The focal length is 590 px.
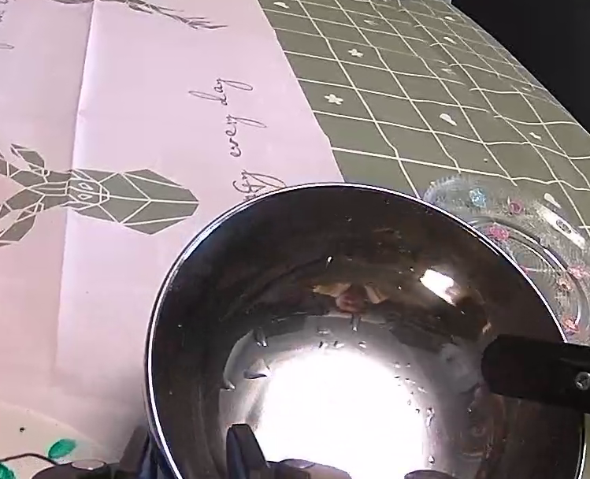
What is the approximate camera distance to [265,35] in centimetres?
47.3

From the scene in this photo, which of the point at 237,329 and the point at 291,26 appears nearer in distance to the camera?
the point at 237,329

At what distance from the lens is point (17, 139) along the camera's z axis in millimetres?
287

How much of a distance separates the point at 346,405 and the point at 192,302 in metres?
0.064

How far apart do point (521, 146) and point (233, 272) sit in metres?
0.358

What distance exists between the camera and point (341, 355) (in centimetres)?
19.7

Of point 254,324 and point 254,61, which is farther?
point 254,61

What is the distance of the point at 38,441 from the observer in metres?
0.166

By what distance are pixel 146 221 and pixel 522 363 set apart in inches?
6.93

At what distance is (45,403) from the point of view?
0.185 metres

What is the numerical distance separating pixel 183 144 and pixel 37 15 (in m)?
0.204

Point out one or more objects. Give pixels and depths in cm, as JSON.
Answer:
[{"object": "blue steel-lined bowl", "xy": [354, 357], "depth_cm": 19.8}]

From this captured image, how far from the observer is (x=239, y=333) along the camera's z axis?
0.184 meters

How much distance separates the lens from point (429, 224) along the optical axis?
0.198 metres

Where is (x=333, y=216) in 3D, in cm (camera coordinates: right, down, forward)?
(1.3, -0.8, 19.5)

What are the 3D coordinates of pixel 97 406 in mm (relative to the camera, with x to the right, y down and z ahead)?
(-68, 58, 191)

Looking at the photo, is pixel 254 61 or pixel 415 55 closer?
pixel 254 61

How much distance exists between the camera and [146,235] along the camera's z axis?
10.28 inches
